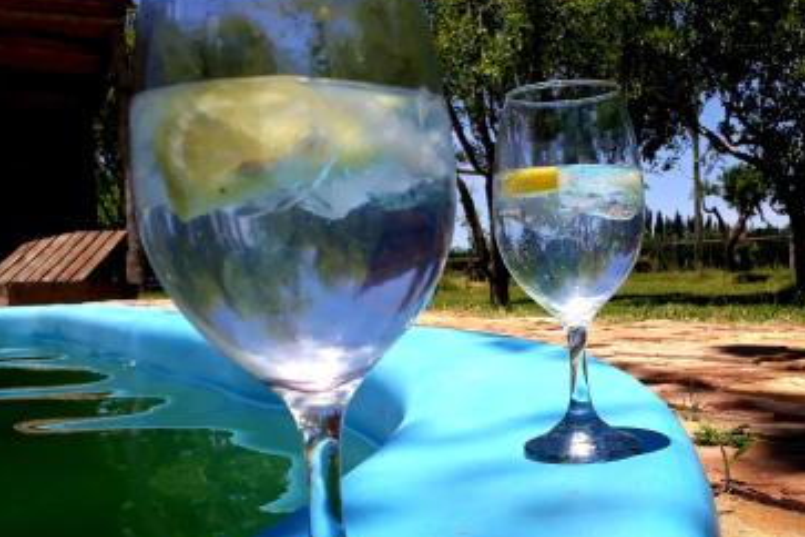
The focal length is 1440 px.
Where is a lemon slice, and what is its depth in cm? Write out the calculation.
Location: (238, 140)
Edge pixels: (158, 163), (320, 118)
Apparent size = sqrt((320 - 158)^2 + (163 - 118)^2) = 168 px
Actual size: about 4.5 cm
Depth = focal length * actual size / apparent size = 1440 * 4.5 / 168 = 38.6 cm
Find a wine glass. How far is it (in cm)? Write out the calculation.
Location: (568, 227)
Edge pixels: (559, 80), (582, 458)
Apparent size = sqrt((582 - 559)^2 + (458 - 80)^2) = 379 px
Actual size: about 18.9 cm
Depth = focal length * actual size / apparent size = 1440 * 18.9 / 379 = 71.8 cm
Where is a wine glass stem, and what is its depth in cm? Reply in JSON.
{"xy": [324, 504], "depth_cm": 41.3}
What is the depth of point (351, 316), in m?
0.400
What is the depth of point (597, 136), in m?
0.729
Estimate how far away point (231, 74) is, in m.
0.385
